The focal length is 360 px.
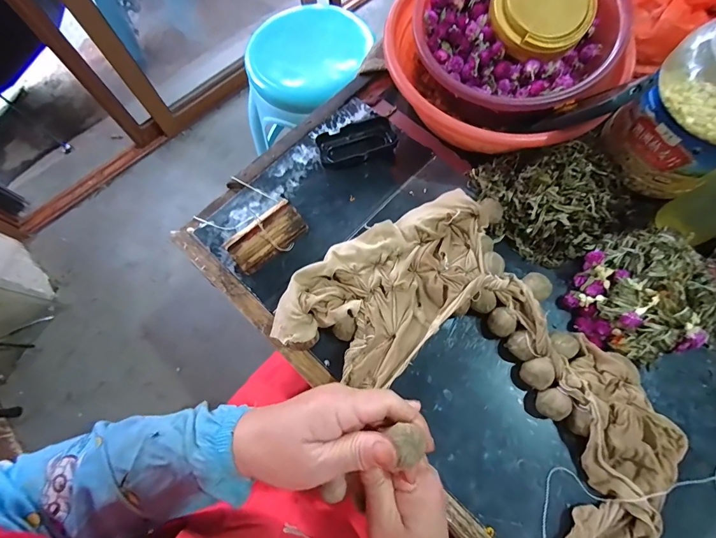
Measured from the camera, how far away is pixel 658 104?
39.6 centimetres

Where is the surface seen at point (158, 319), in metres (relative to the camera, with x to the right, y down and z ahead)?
(-0.625, 0.158, 1.119)

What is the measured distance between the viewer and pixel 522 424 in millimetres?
383

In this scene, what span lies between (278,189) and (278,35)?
56.6cm

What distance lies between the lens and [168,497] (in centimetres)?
26.2

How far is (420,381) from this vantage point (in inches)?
15.79

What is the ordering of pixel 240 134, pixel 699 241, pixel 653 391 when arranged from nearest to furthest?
pixel 653 391
pixel 699 241
pixel 240 134

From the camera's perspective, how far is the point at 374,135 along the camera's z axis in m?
0.509

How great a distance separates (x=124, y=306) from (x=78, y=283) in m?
0.168

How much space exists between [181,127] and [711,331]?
1.513m

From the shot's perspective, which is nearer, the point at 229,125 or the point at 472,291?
the point at 472,291

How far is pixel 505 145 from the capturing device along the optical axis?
43.6 cm

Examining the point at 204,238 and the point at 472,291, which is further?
the point at 204,238

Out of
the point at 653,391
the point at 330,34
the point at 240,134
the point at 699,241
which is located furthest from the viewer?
the point at 240,134

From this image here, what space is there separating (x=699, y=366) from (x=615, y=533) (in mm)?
203

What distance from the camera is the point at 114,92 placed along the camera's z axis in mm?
1535

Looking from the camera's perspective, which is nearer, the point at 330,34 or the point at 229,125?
the point at 330,34

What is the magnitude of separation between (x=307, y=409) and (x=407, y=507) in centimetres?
10.6

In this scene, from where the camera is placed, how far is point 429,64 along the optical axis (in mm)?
437

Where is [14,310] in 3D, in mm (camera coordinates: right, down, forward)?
(-969, 118, 1011)

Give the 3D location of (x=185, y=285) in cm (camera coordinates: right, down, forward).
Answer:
(-55.3, 5.4, 114.5)

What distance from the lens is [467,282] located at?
40.0cm

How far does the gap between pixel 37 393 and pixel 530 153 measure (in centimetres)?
135.8
